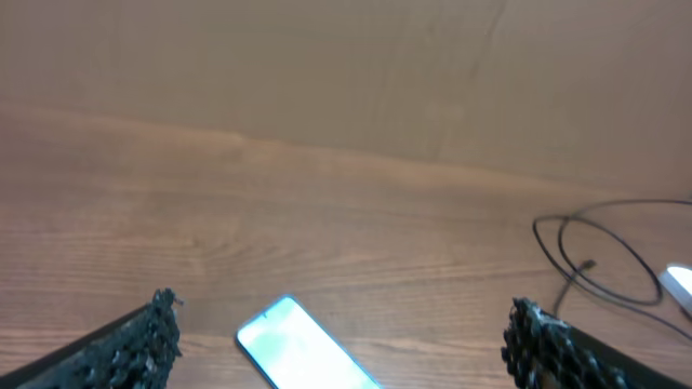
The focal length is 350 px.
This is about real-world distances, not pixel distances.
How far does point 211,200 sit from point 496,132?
0.531 metres

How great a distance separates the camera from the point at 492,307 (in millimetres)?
460

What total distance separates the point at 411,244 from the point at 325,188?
0.161 metres

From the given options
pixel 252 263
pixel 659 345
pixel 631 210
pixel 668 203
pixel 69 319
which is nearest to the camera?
pixel 69 319

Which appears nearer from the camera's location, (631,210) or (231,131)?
(231,131)

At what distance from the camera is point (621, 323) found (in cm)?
48.8

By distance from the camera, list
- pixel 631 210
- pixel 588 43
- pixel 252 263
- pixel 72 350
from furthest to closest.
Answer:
1. pixel 631 210
2. pixel 588 43
3. pixel 252 263
4. pixel 72 350

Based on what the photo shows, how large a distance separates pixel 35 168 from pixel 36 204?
0.074 metres

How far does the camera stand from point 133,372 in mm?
80

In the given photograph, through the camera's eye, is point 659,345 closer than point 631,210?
Yes

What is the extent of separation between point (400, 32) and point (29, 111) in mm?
593

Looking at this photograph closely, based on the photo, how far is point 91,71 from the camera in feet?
1.768

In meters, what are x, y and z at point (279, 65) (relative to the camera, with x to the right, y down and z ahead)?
(-0.108, -0.208, 0.560)

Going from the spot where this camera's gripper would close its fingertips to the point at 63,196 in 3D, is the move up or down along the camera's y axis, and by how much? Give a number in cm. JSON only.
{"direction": "up", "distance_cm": 3.3}

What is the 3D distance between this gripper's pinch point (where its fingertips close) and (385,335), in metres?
0.328

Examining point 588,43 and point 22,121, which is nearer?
point 22,121

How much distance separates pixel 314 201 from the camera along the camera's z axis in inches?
21.16

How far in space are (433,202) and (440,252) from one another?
11.2cm

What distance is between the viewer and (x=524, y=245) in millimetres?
568

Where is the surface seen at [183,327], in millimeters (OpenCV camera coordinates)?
(-165, 134, 352)

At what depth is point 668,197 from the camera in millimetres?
823

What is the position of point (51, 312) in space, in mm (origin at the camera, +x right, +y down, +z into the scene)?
(-285, 113, 335)

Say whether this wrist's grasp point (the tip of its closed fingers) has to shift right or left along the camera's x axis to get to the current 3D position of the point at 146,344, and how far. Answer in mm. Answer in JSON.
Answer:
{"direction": "left", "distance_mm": 46}

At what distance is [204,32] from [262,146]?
0.632ft

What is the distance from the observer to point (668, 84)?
0.645 metres

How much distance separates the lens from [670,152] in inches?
29.54

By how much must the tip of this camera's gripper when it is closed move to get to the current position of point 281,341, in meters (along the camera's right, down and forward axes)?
(-0.066, 0.117, 0.264)
